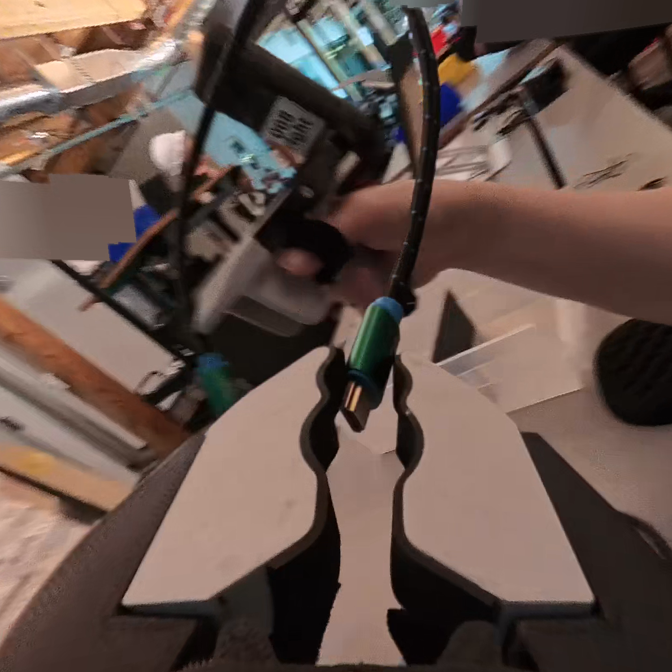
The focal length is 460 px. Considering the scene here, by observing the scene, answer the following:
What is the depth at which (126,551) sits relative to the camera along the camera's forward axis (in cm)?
6.9

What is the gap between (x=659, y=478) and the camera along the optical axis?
30.8 cm

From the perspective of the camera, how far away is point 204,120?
29.5 cm

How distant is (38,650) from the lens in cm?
5.6

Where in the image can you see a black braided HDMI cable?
[428,132]

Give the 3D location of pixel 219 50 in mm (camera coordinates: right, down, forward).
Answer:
(-62, -154, 278)

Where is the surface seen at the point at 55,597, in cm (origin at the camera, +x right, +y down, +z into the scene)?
(-3.9, 3.7, 6.3)

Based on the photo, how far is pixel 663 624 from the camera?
5.4cm

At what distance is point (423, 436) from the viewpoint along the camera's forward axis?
3.60 inches

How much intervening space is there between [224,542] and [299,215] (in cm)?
20.6

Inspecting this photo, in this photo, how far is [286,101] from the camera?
29.2 centimetres

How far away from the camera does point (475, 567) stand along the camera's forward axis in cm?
6.3

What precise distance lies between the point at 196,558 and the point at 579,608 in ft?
0.18

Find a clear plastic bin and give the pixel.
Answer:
(491, 330)

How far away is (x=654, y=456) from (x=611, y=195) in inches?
7.73
